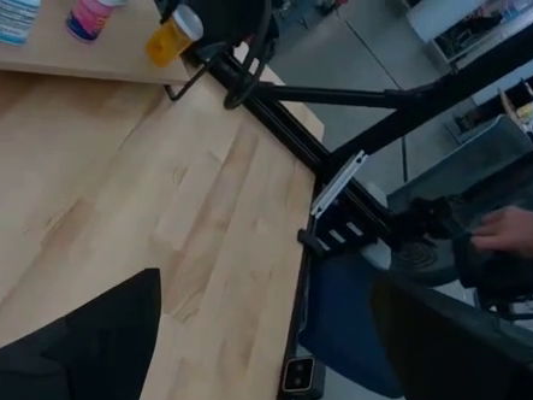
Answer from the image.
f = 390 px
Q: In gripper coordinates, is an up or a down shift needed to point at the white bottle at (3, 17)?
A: up
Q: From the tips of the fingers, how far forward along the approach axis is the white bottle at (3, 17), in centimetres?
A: 30.8 cm
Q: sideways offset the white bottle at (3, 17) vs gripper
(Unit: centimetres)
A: left 22.8 cm
